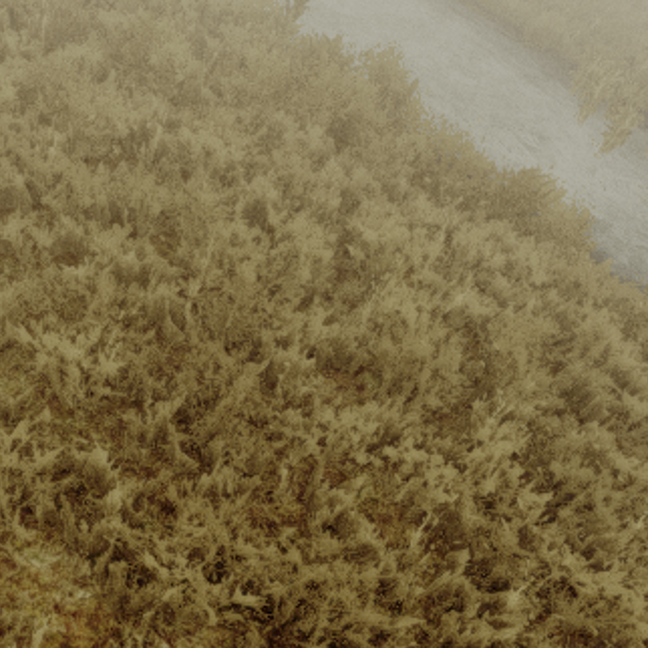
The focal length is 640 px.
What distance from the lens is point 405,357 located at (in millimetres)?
4547

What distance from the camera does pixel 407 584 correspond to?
3.73 m

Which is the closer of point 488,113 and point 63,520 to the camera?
point 63,520

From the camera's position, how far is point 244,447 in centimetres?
356

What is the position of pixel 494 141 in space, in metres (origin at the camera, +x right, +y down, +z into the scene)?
(2.21, -2.42, 9.15)

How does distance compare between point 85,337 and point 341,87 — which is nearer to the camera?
point 85,337

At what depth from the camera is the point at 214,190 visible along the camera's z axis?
5314 millimetres

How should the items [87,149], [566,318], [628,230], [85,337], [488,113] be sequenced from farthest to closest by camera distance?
[488,113], [628,230], [566,318], [87,149], [85,337]

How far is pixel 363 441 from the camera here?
167 inches

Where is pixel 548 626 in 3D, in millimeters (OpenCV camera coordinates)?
(1204, 1673, 3657)

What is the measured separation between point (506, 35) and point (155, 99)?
28.8ft

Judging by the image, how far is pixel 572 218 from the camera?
6.85 m

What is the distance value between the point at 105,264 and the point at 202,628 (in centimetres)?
252

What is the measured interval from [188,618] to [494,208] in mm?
5341

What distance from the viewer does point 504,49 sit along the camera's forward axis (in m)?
12.0

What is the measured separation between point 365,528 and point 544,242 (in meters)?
3.91

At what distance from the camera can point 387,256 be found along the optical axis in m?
5.41

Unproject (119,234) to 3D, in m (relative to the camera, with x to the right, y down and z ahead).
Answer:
(-1.48, -0.64, 4.50)

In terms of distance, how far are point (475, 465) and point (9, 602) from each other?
9.21 ft

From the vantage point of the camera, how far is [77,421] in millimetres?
3738

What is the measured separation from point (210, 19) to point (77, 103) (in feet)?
11.6

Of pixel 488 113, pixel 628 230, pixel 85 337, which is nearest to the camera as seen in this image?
pixel 85 337
